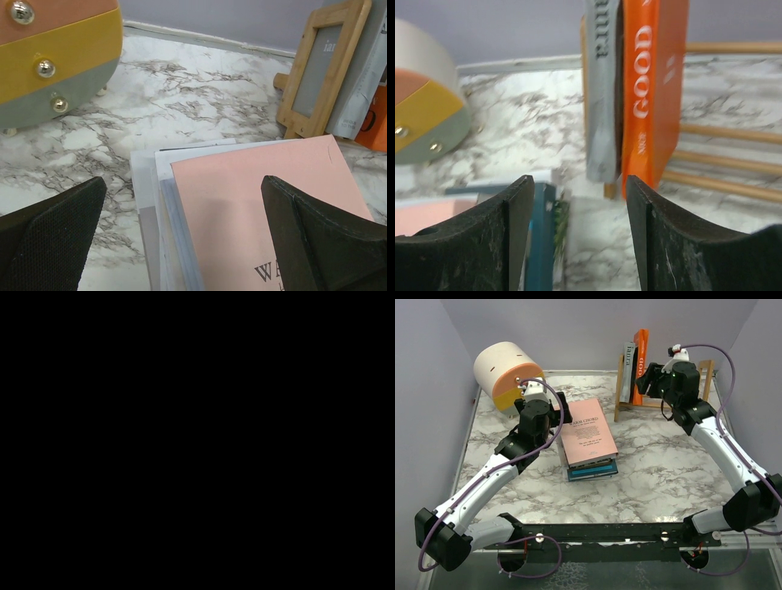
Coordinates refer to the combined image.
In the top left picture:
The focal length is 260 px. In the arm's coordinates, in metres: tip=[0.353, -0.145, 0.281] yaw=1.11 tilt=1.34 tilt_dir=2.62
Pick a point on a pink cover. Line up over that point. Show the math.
Pink cover: pixel (239, 197)
Spot straight below the gripper: (167, 207)
Error right in the picture ≈ 0.051 m
Error up in the picture ≈ 0.004 m
Picture right, in the arm's axes = (cos(yaw), sin(yaw)) = (cos(1.11), sin(1.11)) = (0.445, 0.896)
Picture up, in the arm's axes = (-sin(yaw), cos(yaw)) = (-0.896, 0.445)
Move = error right × picture right + error up × picture up = 0.051 × (0.445, 0.896) + 0.004 × (-0.896, 0.445) = (0.019, 0.047) m
Goal = tip + move = (0.353, -0.145) + (0.019, 0.047) = (0.372, -0.098) m
Distance to move = √(0.019² + 0.047²) = 0.051 m
Lined up already (within 0.02 m)? 0.051 ≥ 0.02, so no
